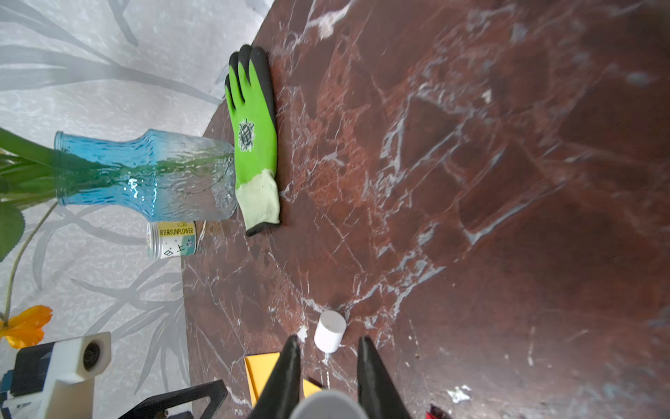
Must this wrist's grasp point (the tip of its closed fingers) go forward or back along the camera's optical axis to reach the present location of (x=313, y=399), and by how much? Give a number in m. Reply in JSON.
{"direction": "back", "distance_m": 0.030}

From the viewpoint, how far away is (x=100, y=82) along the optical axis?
1.296 ft

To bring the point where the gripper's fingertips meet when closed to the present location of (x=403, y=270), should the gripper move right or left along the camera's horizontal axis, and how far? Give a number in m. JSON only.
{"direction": "right", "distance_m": 0.055}

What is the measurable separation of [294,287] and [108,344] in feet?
0.56

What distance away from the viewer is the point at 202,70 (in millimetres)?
411

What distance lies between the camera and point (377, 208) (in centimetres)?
18.7

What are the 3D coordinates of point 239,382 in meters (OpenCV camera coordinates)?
(-0.143, 0.262, 0.385)

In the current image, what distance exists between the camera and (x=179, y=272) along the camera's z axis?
0.71 m

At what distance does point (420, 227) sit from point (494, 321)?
0.06 meters

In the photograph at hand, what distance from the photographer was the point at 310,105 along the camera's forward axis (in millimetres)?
246

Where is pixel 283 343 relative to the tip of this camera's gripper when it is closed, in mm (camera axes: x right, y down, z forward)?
(-54, 101, 193)

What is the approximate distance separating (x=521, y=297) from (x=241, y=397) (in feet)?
1.39

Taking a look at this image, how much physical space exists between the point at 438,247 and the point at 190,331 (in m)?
0.67

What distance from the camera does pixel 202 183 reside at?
1.115 feet

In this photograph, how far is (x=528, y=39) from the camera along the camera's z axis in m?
0.12

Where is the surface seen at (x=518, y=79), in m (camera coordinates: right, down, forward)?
(0.100, -0.064, 0.123)

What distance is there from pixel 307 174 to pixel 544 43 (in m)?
0.19

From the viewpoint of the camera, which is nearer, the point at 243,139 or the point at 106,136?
the point at 243,139

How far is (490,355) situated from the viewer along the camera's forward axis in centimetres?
13.3

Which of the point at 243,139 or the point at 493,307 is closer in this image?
the point at 493,307

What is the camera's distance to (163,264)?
69.1 centimetres

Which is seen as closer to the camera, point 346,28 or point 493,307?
point 493,307

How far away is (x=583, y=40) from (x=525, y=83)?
0.075ft

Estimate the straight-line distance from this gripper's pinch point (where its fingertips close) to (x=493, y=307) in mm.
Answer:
100

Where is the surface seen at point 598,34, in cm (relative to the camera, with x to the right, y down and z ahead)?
(11.9, -7.2, 10.3)

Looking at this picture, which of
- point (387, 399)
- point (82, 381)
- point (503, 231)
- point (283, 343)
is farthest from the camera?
point (283, 343)

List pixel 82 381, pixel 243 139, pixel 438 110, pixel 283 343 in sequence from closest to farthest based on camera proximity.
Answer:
pixel 438 110
pixel 82 381
pixel 283 343
pixel 243 139
